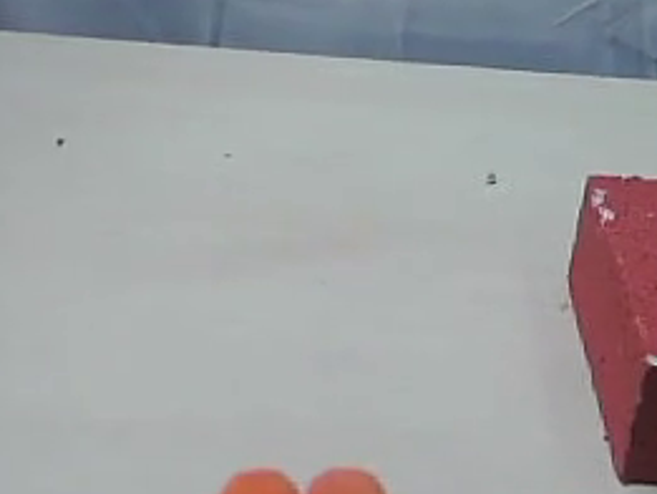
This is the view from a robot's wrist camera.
The depth of the point at 499,114 is 641 millimeters.
Looking at the point at 320,212 and the point at 635,331, what sits nearer the lens is the point at 635,331.
The point at 635,331 and the point at 341,419 are 102 millimeters apart.
Along the camera's viewing axis, the point at 341,419 is 423 millimeters out.
In camera coordinates, the point at 429,248 has a depth of 523 millimeters.
The point at 487,487 has a depth from the camera of 399 millimeters.
The point at 245,132 has a depth from the camera of 607 millimeters.
The real-world distance between the point at 487,487 and the point at 320,212 is approximately 180 millimeters.
